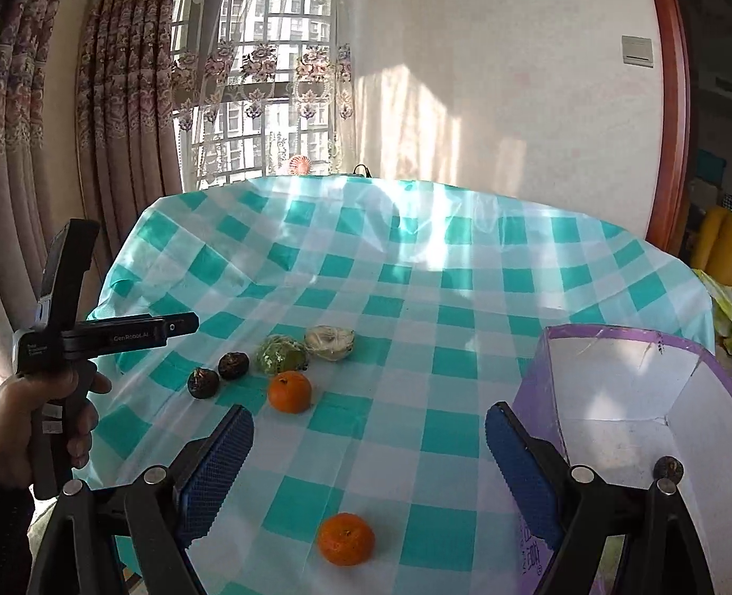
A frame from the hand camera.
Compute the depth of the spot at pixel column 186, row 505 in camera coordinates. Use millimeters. 57 mm
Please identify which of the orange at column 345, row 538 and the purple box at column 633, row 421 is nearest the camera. the orange
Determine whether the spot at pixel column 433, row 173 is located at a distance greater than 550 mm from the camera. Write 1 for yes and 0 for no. 1
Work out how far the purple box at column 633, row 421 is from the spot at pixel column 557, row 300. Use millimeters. 262 mm
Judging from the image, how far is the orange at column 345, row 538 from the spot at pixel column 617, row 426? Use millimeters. 319 mm
